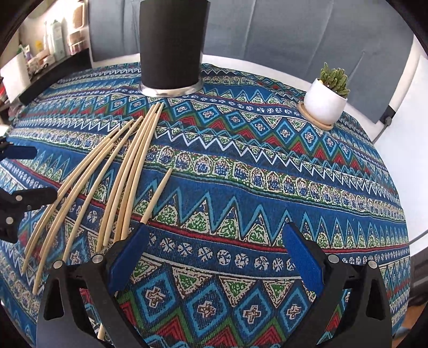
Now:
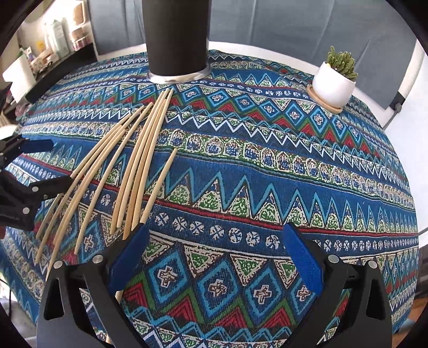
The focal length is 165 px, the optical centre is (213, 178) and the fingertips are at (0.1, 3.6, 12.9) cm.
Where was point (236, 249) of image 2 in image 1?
[225, 271]
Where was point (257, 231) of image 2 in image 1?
[246, 253]
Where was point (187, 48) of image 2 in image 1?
[181, 61]
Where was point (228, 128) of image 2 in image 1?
[218, 146]
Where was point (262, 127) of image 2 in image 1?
[252, 146]
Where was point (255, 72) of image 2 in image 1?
[247, 88]
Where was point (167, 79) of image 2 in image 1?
[159, 92]
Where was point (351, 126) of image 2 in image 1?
[341, 143]
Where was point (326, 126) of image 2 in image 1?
[316, 144]
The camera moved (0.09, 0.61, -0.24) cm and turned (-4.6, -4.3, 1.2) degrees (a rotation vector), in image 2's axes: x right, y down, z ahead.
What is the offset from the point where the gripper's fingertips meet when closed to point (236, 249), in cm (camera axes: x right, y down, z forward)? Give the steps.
Match in image 1: (225, 271)
Lens distortion: too large to triangulate
Estimated depth ≈ 11.1 cm
Right of the camera ≈ 1.7 cm
Down from the camera ≈ 5.2 cm
Offset = (right, down, depth) − fingertips = (1.7, 5.2, 11.1) − (0.1, 3.6, 12.9) = (1.6, 1.6, -1.8) cm
Between the fingers? maybe
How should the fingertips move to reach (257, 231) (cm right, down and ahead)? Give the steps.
Match in image 1: (246, 253)
Lens distortion: small
Without the rotation = (246, 253) rotated by (4.6, 4.3, -1.2) degrees = (259, 238)
Parallax in y = 238 − 231 = 7 px, too small to triangulate
Estimated depth ≈ 11.9 cm
Right of the camera ≈ 3.4 cm
Down from the camera ≈ 4.1 cm
Offset = (right, down, depth) − fingertips = (3.4, 4.1, 11.9) − (0.1, 3.6, 12.9) = (3.3, 0.5, -1.0) cm
Between the fingers? maybe
